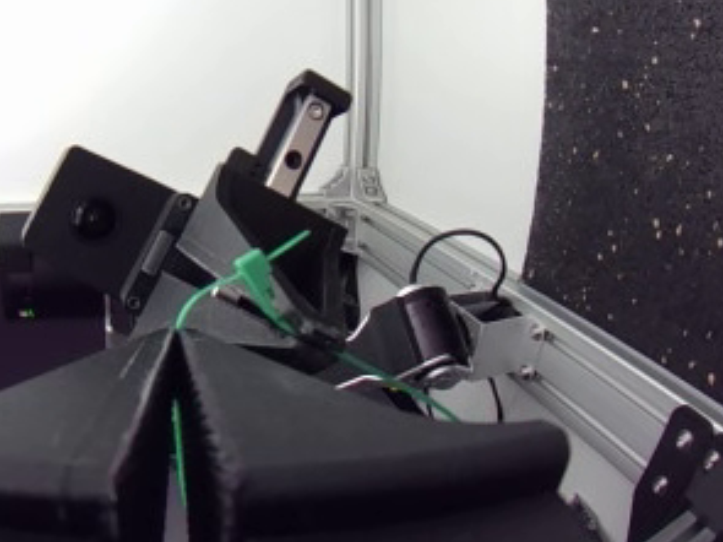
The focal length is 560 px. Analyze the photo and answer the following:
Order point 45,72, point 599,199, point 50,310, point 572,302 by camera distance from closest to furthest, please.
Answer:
1. point 50,310
2. point 599,199
3. point 572,302
4. point 45,72

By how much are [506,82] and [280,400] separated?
542 millimetres

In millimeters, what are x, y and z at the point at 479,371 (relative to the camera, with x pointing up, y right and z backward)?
(-90, 108, -489)

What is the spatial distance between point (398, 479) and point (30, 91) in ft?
2.429

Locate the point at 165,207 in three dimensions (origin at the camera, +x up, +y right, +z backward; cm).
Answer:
(2.3, -7.0, -19.0)

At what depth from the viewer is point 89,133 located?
654mm

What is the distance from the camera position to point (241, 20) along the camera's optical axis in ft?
2.273

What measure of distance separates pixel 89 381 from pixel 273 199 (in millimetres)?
125

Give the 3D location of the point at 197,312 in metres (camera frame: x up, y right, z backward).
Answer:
(-0.011, -0.043, -0.143)

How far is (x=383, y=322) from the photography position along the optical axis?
1.532 feet

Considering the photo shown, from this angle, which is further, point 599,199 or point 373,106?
point 373,106

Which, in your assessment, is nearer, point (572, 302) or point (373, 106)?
point (572, 302)

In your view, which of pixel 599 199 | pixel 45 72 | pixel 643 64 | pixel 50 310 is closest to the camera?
pixel 50 310

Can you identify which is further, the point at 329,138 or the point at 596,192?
the point at 329,138

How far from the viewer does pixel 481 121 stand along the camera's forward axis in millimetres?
587

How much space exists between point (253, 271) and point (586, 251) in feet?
1.301

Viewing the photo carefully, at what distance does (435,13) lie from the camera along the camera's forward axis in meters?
0.625

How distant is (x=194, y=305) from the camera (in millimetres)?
146

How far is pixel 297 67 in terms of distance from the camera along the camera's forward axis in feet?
2.468

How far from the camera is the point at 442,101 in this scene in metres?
0.647

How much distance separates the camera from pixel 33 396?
0.053 metres

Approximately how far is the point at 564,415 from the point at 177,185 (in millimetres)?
573

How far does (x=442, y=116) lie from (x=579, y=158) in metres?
0.240
